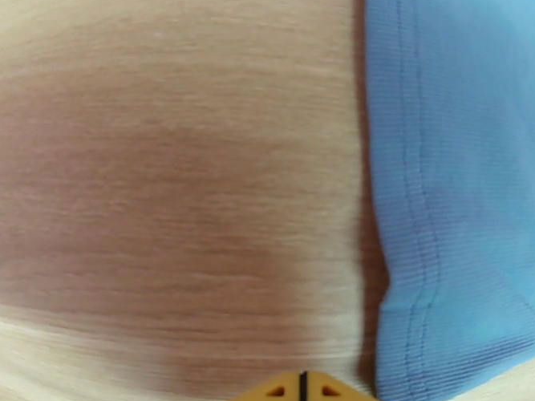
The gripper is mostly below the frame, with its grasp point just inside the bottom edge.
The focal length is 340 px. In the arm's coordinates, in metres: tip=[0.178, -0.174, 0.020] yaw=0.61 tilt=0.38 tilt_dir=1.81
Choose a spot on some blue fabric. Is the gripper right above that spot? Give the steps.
Blue fabric: pixel (491, 62)
Going straight down, the gripper lands at: (299, 359)
Offset right in the picture ≈ 0.072 m
Offset up in the picture ≈ 0.105 m
Picture right, in the arm's axes = (cos(yaw), sin(yaw)) = (cos(0.61), sin(0.61)) = (0.820, 0.573)
Picture up, in the arm's axes = (-sin(yaw), cos(yaw)) = (-0.573, 0.820)
Move = offset right × picture right + offset up × picture up = 0.072 × (0.820, 0.573) + 0.105 × (-0.573, 0.820) = (-0.001, 0.127) m
Goal = tip + move = (0.178, -0.174) + (-0.001, 0.127) = (0.177, -0.047) m
Length of the move = √((-0.001)² + 0.127²) = 0.127 m
Lined up (within 0.02 m)? 0.127 ≥ 0.02, so no
